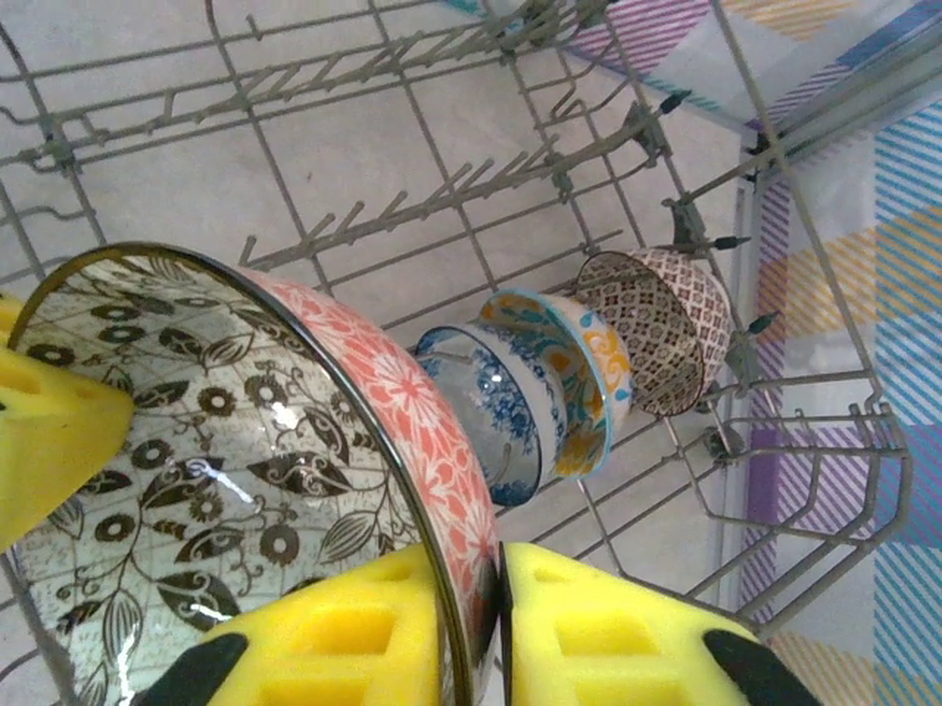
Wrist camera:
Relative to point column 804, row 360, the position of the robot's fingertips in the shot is lower.
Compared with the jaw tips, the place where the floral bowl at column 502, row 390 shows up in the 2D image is higher.
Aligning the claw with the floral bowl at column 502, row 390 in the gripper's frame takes 0.7in right and 3.1in down.
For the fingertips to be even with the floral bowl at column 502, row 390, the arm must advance 7.8in.
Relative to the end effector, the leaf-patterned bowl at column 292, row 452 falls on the left.
